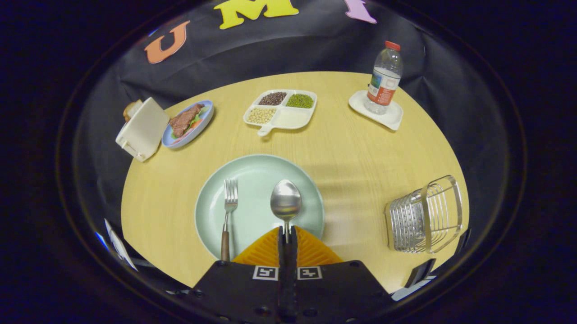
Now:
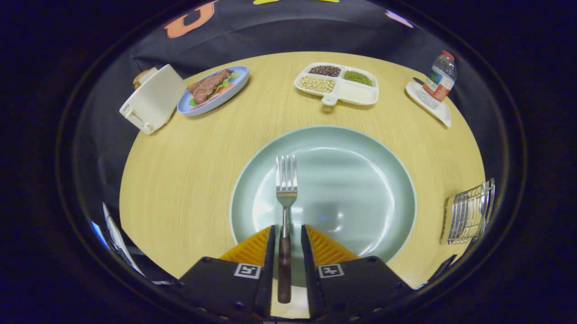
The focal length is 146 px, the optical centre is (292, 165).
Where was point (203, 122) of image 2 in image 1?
[182, 153]
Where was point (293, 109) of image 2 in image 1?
[241, 140]
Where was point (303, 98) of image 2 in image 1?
[250, 129]
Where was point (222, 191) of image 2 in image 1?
[195, 203]
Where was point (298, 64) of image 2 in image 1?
[255, 92]
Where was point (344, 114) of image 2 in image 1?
[279, 139]
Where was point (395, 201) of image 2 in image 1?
[311, 207]
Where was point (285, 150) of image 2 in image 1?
[229, 174]
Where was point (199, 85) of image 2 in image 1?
[177, 120]
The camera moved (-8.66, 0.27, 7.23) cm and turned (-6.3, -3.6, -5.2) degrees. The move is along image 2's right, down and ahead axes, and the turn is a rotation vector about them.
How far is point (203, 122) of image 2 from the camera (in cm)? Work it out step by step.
In image 1: (182, 153)
Lens distortion: too large to triangulate
Estimated depth ≈ 23.6 cm
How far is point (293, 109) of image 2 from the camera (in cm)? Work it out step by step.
In image 1: (241, 140)
Lens distortion: too large to triangulate
Estimated depth ≈ 22.2 cm
